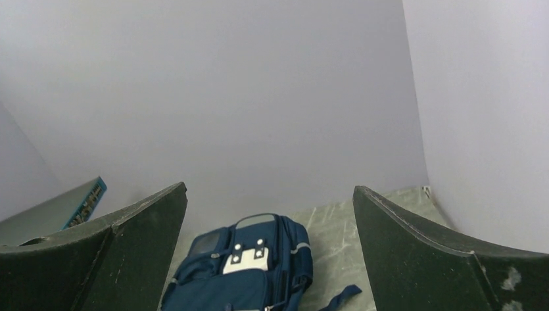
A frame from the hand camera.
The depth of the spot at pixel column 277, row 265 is 0.626 metres.
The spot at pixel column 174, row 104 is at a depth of 0.837 metres.
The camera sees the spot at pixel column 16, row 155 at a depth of 0.893 metres.
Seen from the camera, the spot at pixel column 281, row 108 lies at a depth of 0.804 metres.
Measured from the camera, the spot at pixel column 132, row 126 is 0.885 metres away.
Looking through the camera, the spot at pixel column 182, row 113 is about 0.846 metres away.
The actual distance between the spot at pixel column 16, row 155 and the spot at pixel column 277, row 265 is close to 0.889 metres.
